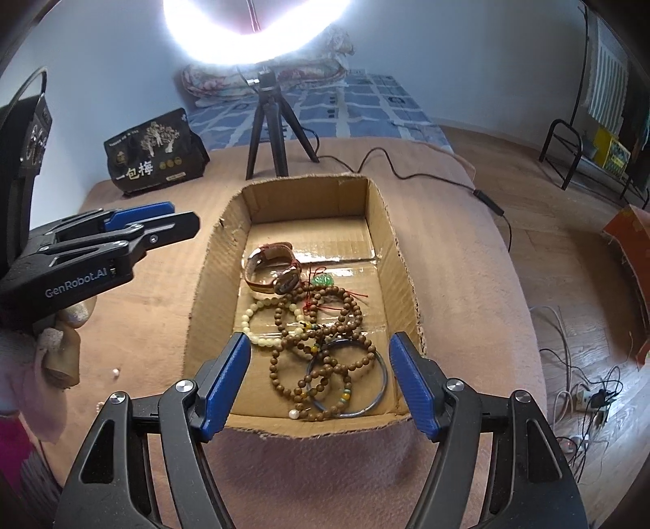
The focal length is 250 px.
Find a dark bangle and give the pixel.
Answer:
(380, 395)

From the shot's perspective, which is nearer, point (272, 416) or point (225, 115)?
point (272, 416)

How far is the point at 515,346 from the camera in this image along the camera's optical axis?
206 mm

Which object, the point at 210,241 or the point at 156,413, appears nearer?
the point at 156,413

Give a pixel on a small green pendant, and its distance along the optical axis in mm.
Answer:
(323, 280), 266 mm

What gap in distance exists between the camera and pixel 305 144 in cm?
39.5

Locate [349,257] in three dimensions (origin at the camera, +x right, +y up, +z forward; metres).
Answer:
(0.033, 0.015, 0.281)

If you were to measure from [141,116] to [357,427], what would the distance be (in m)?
1.11

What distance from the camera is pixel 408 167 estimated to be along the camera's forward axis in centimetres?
40.4

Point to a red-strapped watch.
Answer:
[273,272]

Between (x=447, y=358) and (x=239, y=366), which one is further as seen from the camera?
(x=447, y=358)

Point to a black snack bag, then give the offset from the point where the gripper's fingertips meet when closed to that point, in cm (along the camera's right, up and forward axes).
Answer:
(154, 153), offset (-33.9, 27.7, 26.1)

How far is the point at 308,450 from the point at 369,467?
0.05 metres

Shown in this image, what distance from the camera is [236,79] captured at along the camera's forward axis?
803 millimetres

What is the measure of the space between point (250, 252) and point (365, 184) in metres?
0.16

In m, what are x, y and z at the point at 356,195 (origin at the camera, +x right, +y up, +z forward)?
(0.046, 0.093, 0.301)

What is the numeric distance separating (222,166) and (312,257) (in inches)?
12.94

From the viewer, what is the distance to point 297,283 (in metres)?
0.26

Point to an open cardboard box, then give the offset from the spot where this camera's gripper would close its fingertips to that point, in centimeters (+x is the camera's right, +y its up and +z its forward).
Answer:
(387, 230), offset (6.5, 7.6, 10.6)

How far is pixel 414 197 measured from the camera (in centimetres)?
35.3

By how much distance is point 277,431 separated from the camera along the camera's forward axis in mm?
132

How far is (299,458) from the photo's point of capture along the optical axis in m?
0.17

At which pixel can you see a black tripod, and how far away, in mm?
(274, 134), 312 mm
